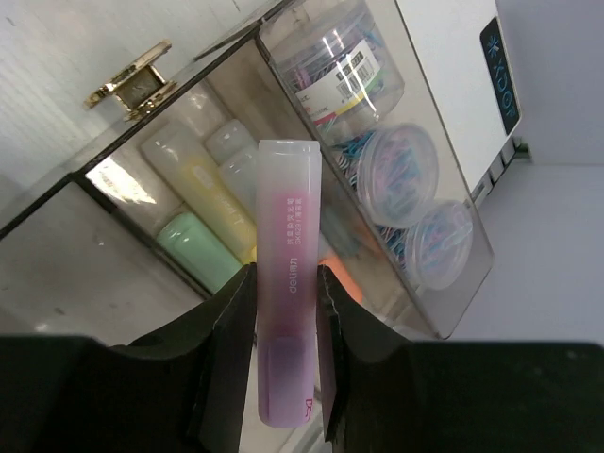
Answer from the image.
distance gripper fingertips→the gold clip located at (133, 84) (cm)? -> 9.1
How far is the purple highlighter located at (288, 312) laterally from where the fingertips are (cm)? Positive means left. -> -0.1
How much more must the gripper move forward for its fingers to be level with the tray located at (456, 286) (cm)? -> 5.1
